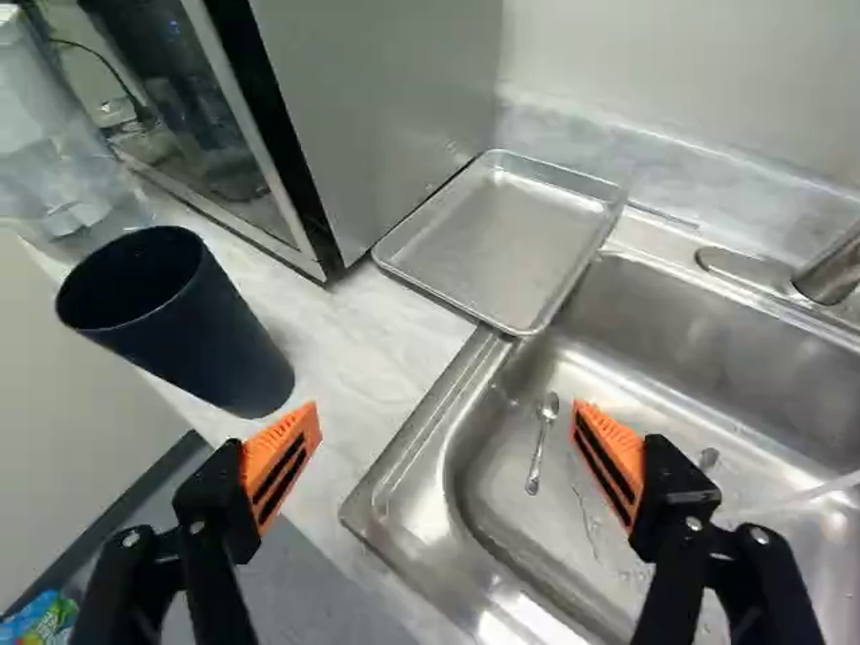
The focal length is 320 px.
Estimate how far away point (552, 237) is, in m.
0.455
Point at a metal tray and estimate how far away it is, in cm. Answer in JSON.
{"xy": [500, 245], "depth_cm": 44.8}
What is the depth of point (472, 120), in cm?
46.0
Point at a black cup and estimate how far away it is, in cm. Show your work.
Pixel: (151, 296)
Edge pixels: (155, 375), (217, 263)
Size in pixels = √((217 - 155)² + (375 - 263)²) = 128 px
Physical size ≈ 8.8 cm
Depth = focal length × physical size / size in pixels = 320 × 8.8 / 128 = 22.0 cm
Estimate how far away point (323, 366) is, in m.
0.350
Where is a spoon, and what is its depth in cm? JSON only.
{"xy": [547, 409], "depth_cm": 52.2}
